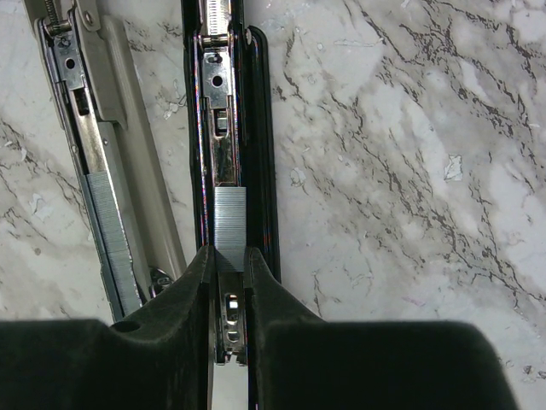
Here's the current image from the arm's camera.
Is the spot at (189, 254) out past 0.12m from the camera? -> yes
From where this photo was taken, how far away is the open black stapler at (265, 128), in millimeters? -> roughly 165mm
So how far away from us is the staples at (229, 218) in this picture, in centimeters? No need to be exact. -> roughly 14cm
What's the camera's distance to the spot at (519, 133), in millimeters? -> roughly 164mm
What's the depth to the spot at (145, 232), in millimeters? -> roughly 175mm
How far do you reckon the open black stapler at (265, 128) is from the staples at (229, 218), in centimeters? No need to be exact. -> roughly 5cm
